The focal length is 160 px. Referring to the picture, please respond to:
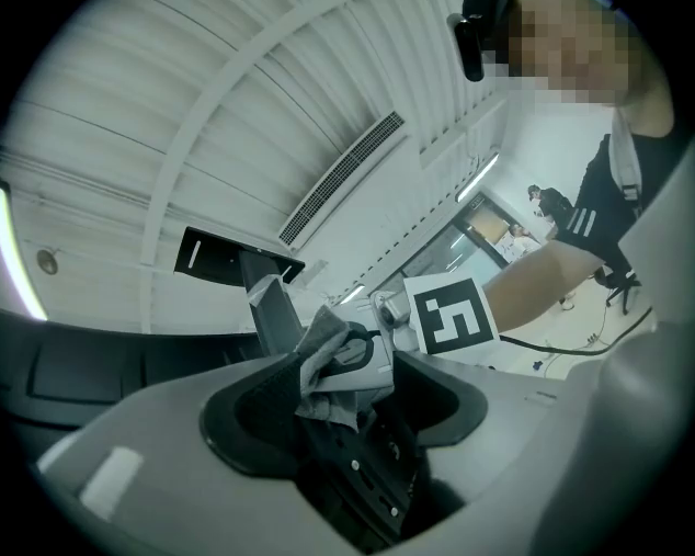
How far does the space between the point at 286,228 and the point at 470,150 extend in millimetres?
3221

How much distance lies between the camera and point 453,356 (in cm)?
10.5

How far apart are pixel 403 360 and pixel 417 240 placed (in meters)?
3.630

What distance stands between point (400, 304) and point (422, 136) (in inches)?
89.12

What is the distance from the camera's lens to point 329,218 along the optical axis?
1.397m

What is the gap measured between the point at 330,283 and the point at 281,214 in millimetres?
1890

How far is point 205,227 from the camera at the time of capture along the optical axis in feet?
3.518

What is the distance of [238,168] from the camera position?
908 millimetres

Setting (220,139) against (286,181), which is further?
(286,181)

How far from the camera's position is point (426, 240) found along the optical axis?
346.8cm

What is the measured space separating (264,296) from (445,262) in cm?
385.9

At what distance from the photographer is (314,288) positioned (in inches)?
103.97

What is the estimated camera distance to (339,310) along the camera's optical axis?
17.7 cm

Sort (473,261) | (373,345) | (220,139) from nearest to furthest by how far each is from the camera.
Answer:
(373,345) < (220,139) < (473,261)

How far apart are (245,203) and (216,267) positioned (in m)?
1.196

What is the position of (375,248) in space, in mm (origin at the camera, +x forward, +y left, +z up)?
(3043, -523, 555)

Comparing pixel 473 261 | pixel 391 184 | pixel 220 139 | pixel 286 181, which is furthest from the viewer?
pixel 473 261

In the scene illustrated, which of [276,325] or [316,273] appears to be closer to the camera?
[276,325]

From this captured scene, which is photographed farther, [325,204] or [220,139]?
[325,204]

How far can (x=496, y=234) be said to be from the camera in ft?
8.846

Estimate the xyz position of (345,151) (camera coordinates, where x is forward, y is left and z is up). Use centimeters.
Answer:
(103.7, 1.2, 92.5)

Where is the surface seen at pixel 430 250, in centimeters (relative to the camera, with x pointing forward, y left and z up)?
(351.5, -188.5, 62.0)

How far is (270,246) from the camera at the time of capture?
1.633m
